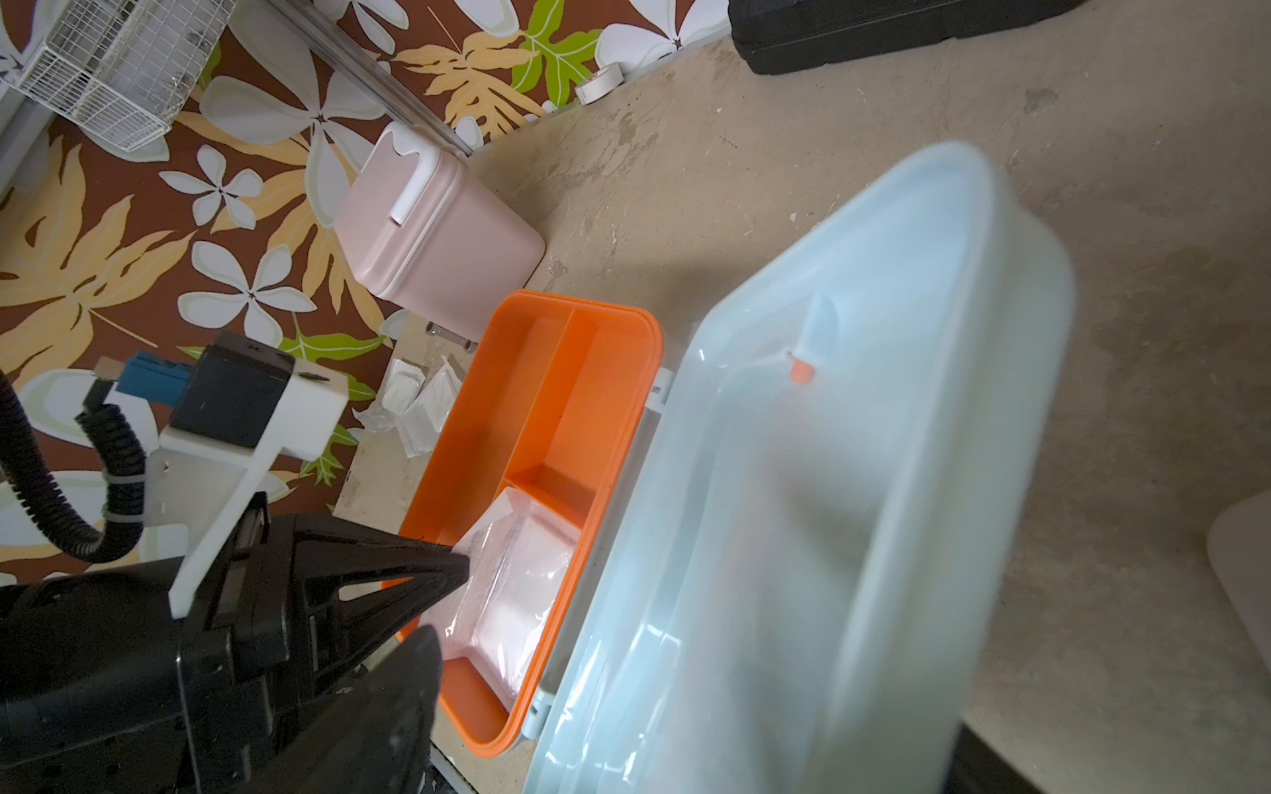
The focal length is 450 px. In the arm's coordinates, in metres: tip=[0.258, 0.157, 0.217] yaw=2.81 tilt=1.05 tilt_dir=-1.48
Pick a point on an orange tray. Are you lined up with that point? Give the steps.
Orange tray: at (549, 406)
Where the gripper would land if lowered vertically: (850, 639)
Offset right in the image ≈ -0.134 m
Offset up in the image ≈ 0.122 m
Image right, in the arm's axes = (cos(yaw), sin(yaw)) = (cos(2.81), sin(2.81)) = (-0.946, 0.326)
Image up, in the arm's axes = (-sin(yaw), cos(yaw)) = (-0.326, -0.946)
Move = offset right × image right + offset up × image up = -0.134 × (-0.946, 0.326) + 0.122 × (-0.326, -0.946) = (0.087, -0.159) m
Target = tip + move = (0.258, 0.157) + (0.087, -0.159) = (0.345, -0.002) m
Distance to move = √(0.087² + (-0.159)²) = 0.181 m
Lined up (within 0.02 m)? 0.181 ≥ 0.02, so no
